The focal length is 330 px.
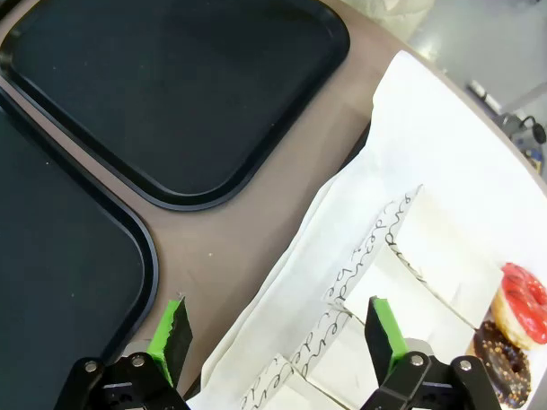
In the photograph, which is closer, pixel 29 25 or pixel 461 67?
pixel 29 25

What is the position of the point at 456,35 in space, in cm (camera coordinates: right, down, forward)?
(78.8, -73.5, 112.1)

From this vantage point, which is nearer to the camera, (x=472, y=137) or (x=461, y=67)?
(x=472, y=137)

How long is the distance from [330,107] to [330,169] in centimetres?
5.4

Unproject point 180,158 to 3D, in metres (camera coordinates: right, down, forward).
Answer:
(-0.068, -0.035, 0.232)

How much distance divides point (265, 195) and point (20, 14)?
375 mm

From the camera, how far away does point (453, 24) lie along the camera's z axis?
112.8 cm

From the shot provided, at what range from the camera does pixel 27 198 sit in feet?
0.689

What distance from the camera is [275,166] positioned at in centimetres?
24.3

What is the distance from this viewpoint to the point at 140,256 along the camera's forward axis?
0.211 m

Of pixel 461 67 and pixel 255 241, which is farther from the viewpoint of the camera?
pixel 461 67

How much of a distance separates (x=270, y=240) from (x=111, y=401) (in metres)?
0.163

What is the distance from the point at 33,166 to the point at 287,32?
9.53 inches

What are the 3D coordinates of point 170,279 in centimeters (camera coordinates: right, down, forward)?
(-7.4, 5.3, 22.3)

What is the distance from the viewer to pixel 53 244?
205 millimetres

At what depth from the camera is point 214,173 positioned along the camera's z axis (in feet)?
0.762

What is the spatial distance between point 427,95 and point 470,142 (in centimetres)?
5.5

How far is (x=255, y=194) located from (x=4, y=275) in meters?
0.217

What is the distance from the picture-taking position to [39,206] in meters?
0.210

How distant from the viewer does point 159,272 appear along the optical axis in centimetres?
22.0

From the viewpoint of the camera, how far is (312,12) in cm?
26.8
